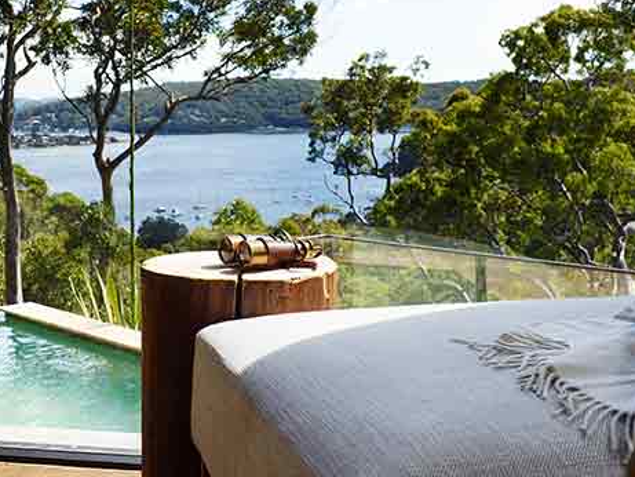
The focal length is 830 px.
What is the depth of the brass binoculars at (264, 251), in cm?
159.0
